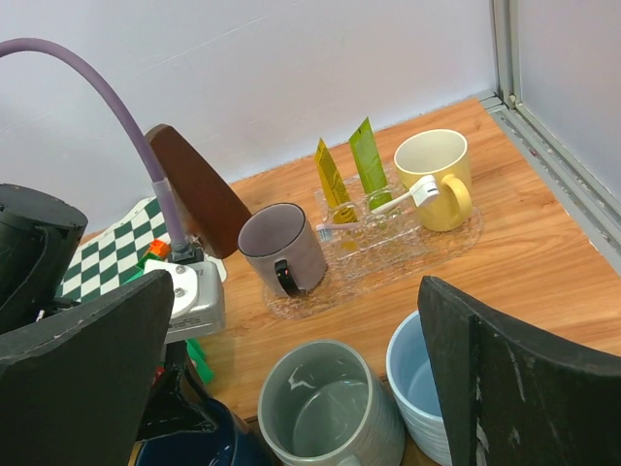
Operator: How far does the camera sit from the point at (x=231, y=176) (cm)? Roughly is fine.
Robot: about 81 centimetres
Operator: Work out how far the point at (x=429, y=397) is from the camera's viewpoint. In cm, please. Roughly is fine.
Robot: about 32 centimetres
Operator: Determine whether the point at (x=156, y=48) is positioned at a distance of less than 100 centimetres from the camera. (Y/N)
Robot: Y
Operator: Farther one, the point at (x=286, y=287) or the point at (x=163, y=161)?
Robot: the point at (x=163, y=161)
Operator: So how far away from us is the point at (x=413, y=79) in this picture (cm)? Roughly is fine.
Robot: about 71 centimetres
